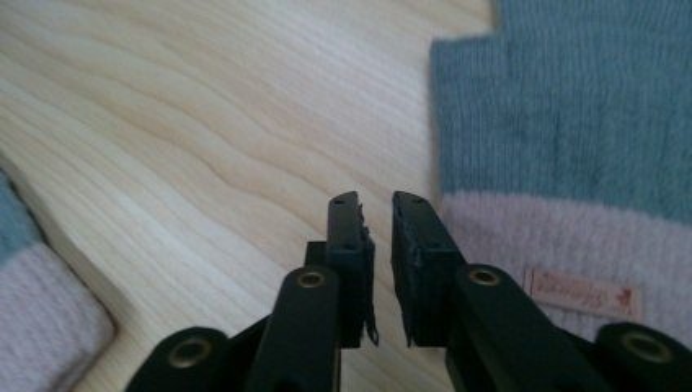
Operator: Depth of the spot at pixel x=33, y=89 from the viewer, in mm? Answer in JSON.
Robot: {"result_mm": 170}
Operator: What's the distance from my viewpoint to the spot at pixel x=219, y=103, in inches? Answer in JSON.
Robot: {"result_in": 6.2}
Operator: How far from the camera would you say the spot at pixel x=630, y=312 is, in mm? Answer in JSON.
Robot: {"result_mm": 109}
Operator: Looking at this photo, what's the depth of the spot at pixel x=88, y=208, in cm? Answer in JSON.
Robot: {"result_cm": 15.3}
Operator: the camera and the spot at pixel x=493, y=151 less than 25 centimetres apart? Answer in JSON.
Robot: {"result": true}
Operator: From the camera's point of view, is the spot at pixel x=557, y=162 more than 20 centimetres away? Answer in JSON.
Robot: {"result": false}
